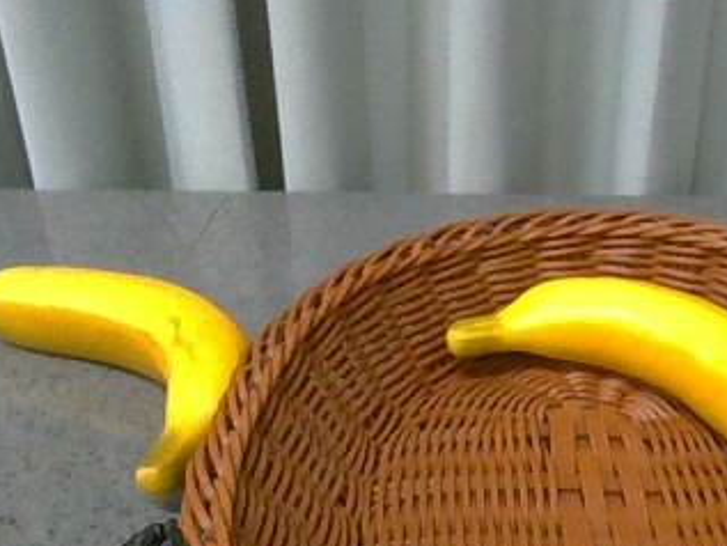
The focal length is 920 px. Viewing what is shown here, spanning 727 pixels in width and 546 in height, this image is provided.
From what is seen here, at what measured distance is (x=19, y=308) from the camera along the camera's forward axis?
1.443ft

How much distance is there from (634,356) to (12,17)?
0.460 m

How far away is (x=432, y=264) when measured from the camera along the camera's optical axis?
0.391 m

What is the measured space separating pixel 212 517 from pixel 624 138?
46.7cm

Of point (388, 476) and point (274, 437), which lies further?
point (388, 476)

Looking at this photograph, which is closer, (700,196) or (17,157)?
(700,196)

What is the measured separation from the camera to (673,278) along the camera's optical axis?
1.290ft

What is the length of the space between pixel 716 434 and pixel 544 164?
0.337 meters

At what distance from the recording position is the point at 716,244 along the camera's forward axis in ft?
1.259

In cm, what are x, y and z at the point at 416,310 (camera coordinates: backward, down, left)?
(-38.6, 1.6, -2.3)

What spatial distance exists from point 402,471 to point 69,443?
145 millimetres

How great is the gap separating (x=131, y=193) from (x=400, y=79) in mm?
201

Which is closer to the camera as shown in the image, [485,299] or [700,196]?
[485,299]

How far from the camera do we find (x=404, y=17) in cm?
61.4

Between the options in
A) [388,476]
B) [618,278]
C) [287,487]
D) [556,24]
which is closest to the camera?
[287,487]

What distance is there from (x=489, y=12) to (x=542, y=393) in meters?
0.301

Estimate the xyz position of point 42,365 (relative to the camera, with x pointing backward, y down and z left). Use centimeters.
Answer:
(-44.8, 4.5, 15.1)

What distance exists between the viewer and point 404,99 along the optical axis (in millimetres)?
641

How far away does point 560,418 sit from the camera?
0.362 m

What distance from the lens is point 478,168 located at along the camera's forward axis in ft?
2.086

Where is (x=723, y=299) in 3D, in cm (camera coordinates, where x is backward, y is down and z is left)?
(-38.2, 1.1, -15.6)

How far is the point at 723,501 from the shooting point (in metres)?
0.312

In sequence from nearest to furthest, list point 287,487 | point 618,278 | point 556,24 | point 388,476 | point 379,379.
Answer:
point 287,487
point 388,476
point 379,379
point 618,278
point 556,24
